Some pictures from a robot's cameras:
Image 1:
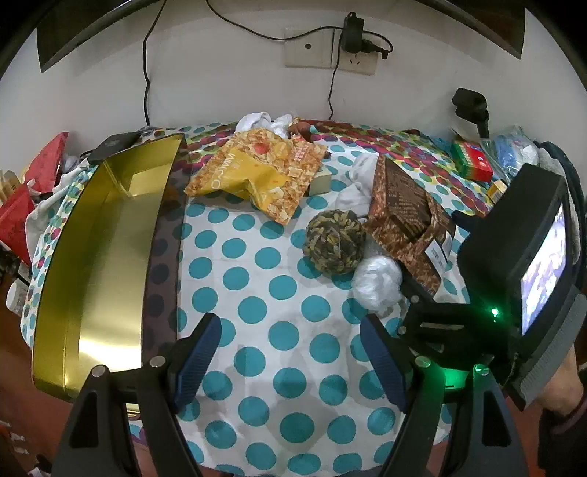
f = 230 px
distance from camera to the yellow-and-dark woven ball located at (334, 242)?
about 16.9 cm
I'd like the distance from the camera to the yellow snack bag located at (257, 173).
about 22.5 cm
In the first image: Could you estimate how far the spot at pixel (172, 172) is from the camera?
about 21.1 cm
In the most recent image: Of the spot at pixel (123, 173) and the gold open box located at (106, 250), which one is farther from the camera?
the spot at pixel (123, 173)
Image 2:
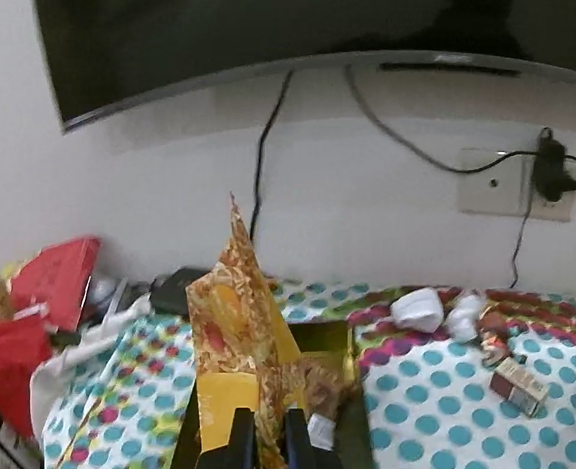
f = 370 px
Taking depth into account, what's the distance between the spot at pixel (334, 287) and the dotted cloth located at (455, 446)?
about 30.1 cm
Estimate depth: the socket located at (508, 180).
about 41.9 cm
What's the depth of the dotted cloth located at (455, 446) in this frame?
about 27.2 cm
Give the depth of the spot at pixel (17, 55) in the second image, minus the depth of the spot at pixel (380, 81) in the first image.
17.4 cm
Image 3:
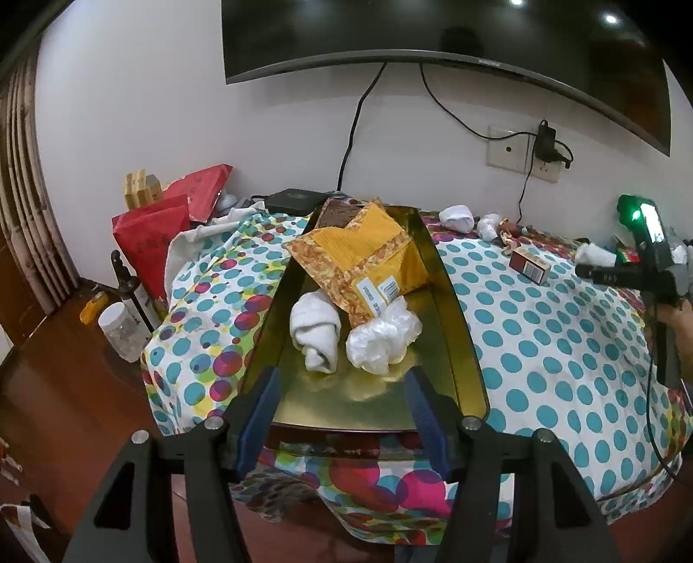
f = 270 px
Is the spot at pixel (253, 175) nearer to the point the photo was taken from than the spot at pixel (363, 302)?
no
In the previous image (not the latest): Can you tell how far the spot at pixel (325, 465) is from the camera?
about 7.6 cm
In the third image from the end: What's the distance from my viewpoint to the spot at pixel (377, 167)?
about 20.1 cm
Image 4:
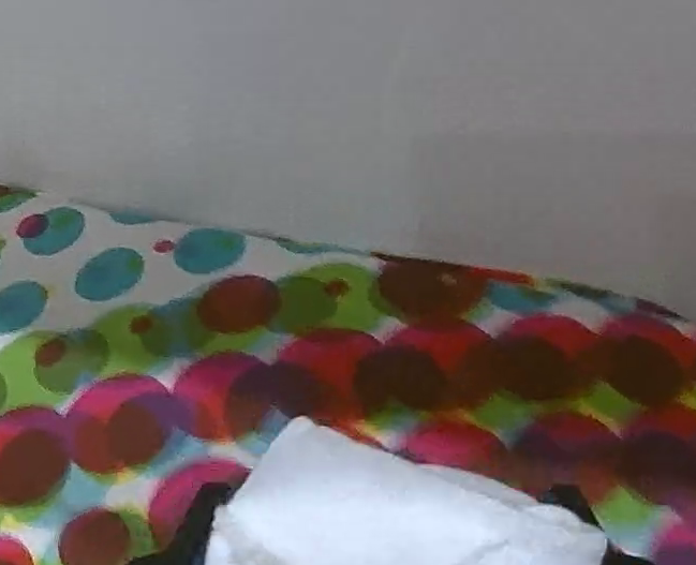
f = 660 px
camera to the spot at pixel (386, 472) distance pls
about 9.9 cm
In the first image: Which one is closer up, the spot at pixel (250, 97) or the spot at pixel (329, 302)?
the spot at pixel (329, 302)
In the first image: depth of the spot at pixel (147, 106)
about 34.1 cm
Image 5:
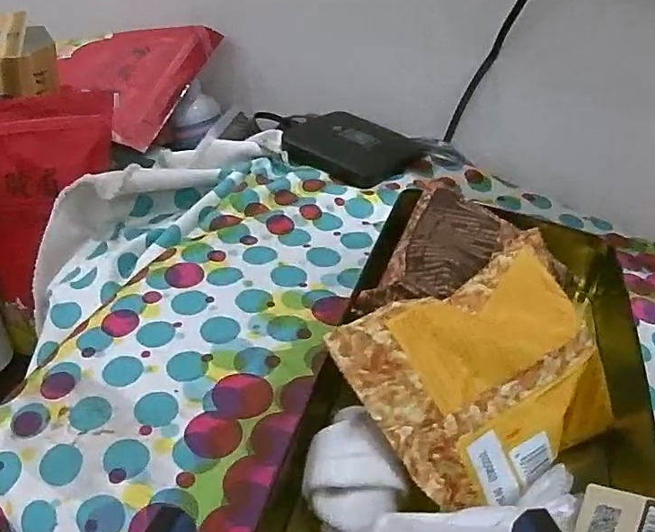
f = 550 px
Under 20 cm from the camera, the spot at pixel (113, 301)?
no
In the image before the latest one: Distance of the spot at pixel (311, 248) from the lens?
about 21.7 cm
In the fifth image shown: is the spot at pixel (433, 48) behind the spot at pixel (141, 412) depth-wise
yes
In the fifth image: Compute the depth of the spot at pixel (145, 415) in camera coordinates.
about 27.2 cm
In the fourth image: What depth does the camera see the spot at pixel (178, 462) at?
about 15.8 cm
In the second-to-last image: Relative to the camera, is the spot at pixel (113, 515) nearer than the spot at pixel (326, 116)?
yes
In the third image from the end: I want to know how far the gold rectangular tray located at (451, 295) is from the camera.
about 22.2 cm
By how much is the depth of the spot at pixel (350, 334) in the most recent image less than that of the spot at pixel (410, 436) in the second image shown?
7.9 cm
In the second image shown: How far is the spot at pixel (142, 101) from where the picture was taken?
about 39.8 cm
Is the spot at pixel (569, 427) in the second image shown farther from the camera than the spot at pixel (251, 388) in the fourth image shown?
yes
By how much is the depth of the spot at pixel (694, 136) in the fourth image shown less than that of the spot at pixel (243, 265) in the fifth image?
23.1 cm
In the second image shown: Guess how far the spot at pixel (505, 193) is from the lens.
about 42.7 cm
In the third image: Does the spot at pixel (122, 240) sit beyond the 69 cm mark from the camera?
no
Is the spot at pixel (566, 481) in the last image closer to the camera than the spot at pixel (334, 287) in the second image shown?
yes
